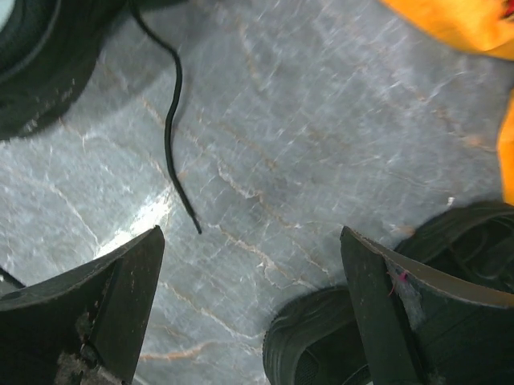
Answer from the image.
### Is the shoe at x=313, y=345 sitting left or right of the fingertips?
right

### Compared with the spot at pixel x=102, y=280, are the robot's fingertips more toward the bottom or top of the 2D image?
top

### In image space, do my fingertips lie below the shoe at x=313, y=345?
no

